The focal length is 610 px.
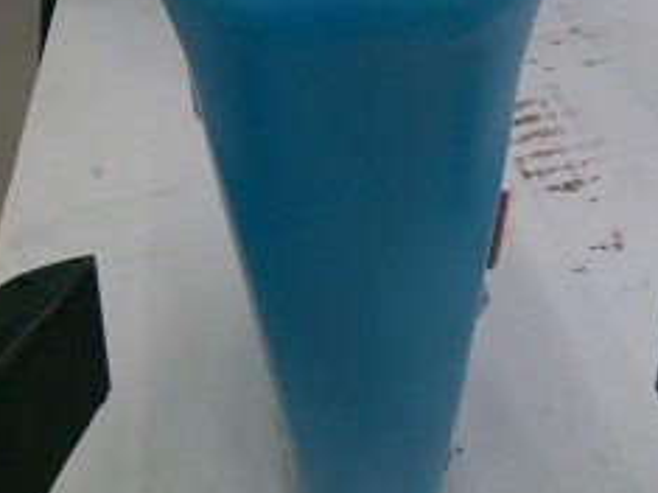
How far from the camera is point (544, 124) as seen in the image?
0.284 meters

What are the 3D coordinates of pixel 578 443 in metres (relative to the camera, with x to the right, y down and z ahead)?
(0.076, 0.060, 0.185)

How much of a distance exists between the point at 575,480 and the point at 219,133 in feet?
0.517

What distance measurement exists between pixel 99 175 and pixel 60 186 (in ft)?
0.059

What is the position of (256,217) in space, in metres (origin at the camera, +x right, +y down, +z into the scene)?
(-0.010, -0.004, 0.082)

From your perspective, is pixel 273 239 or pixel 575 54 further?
pixel 575 54

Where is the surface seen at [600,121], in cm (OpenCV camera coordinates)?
(12.6, -5.8, 28.3)

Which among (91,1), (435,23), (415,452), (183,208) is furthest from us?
(91,1)

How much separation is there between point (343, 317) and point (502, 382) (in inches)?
4.92

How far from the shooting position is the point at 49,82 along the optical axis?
0.332 meters

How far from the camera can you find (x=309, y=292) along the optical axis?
0.090m

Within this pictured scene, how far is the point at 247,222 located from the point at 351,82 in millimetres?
29

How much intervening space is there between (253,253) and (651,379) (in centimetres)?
16.4

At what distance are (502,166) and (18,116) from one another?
1.516 meters

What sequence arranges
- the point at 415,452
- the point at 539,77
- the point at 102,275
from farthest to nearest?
the point at 539,77, the point at 102,275, the point at 415,452

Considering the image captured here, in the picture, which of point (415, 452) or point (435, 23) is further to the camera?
point (415, 452)

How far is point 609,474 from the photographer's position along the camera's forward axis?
179mm

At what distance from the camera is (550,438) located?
0.612 ft

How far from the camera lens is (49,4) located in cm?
40.1

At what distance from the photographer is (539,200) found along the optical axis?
25.2 centimetres

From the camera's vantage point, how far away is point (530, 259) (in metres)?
0.233

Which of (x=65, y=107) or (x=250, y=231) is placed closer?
(x=250, y=231)

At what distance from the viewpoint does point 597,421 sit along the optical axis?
0.189 metres
